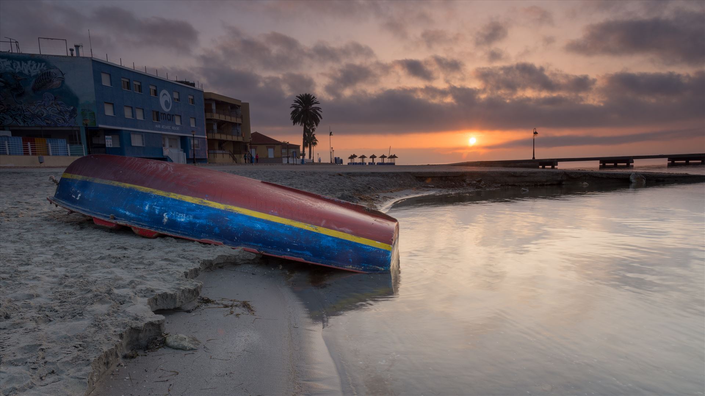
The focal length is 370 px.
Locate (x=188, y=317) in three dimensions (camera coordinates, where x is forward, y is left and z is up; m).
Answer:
(3.21, 1.43, -1.04)

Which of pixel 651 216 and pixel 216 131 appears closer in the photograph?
pixel 651 216

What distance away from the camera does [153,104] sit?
106 feet

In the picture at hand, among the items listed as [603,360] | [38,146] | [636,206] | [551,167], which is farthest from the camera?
[551,167]

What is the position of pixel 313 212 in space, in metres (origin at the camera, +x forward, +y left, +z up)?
(5.16, 0.55, -0.20)

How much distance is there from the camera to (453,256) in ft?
21.7

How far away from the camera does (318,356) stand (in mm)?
2965

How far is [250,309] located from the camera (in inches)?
141

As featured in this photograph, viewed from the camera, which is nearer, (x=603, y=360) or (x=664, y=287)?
(x=603, y=360)

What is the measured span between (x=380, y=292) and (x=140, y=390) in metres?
2.81

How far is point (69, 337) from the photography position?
2.38 metres

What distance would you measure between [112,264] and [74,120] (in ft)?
94.8

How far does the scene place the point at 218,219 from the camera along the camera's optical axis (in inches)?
196

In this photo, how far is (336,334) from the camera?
339 centimetres

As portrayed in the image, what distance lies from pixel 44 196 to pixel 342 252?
7.69 meters

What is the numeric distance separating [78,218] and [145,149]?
28506 mm

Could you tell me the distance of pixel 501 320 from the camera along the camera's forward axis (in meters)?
3.87

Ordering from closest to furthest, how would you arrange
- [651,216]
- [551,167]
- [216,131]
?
1. [651,216]
2. [216,131]
3. [551,167]

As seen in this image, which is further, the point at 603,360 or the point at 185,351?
the point at 603,360

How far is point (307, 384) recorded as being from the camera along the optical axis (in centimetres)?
256

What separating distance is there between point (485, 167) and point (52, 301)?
37469 mm

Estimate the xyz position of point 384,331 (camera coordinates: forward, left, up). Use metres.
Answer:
(3.51, -0.30, -1.27)

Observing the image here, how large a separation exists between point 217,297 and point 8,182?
1022 cm
